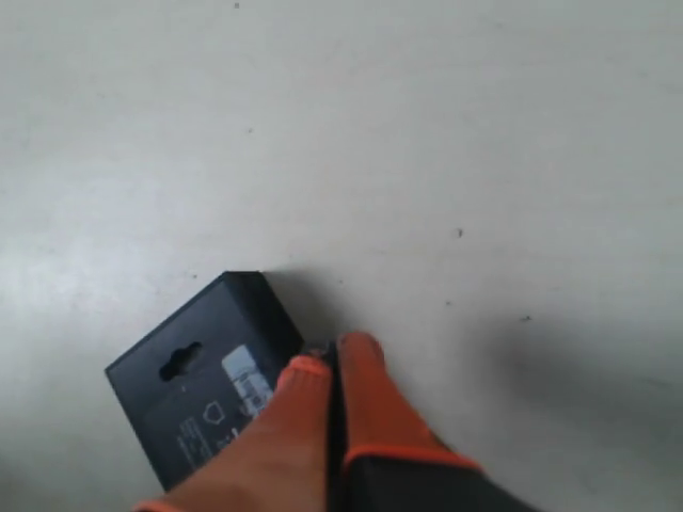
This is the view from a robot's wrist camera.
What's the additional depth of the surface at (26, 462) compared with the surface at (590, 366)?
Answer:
5.9 cm.
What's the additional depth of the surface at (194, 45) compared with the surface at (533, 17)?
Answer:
3.7 cm.
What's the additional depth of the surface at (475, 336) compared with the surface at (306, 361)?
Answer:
5.1 cm.
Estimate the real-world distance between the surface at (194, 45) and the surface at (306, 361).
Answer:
13.6 cm.
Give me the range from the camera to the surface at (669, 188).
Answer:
13.8 cm.
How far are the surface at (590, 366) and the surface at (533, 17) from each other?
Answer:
9.9 cm.
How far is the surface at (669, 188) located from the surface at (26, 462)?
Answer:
23.6 cm.
